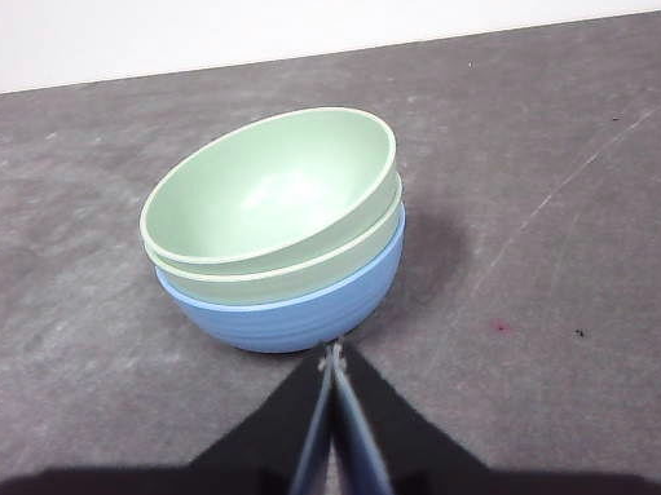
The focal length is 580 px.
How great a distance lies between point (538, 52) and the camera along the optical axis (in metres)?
0.625

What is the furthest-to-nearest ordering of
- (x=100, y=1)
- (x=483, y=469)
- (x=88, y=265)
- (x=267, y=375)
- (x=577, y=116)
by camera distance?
1. (x=100, y=1)
2. (x=577, y=116)
3. (x=88, y=265)
4. (x=267, y=375)
5. (x=483, y=469)

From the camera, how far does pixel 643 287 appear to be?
30.5 centimetres

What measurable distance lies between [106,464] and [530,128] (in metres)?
0.394

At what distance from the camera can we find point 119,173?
56.1cm

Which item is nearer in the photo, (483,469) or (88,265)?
(483,469)

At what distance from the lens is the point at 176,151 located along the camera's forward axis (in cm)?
58.0

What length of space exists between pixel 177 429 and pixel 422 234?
0.636 feet

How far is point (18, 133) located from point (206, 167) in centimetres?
49.5

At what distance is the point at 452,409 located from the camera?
0.870 ft

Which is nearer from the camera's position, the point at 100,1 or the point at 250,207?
the point at 250,207

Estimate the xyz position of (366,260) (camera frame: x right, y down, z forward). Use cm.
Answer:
(1.7, 0.6, 27.2)

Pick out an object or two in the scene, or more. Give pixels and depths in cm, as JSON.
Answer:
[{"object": "green bowls", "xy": [265, 188], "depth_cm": 38.1}, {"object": "blue bowl", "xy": [296, 310], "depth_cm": 26.5}]

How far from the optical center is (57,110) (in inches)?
30.66

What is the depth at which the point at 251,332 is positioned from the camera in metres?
0.276

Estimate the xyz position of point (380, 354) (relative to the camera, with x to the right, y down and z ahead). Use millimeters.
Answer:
(26, 56, 301)

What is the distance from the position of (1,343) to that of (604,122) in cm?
46.3

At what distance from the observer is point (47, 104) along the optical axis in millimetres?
813
